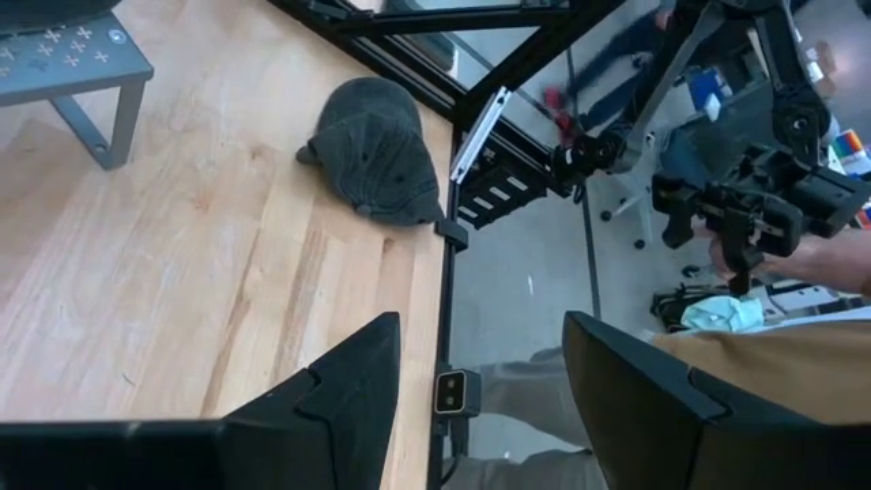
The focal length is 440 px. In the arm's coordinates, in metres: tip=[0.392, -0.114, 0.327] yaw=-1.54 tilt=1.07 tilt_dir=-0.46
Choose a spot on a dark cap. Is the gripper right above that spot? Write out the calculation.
Dark cap: at (368, 144)
Where the gripper would land: (166, 447)
Offset right in the image ≈ 0.108 m
Offset up in the image ≈ 0.327 m
Image right, in the arm's axes = (cos(yaw), sin(yaw)) = (cos(-1.54), sin(-1.54)) = (0.031, -1.000)
Image up, in the arm's axes = (-sin(yaw), cos(yaw)) = (1.000, 0.031)
Move = offset right × image right + offset up × image up = 0.108 × (0.031, -1.000) + 0.327 × (1.000, 0.031) = (0.330, -0.098) m
Target = tip + move = (0.392, -0.114) + (0.330, -0.098) = (0.722, -0.212) m
Length of the move = √(0.330² + (-0.098)²) = 0.344 m
Lined up (within 0.02 m)? 0.344 ≥ 0.02, so no
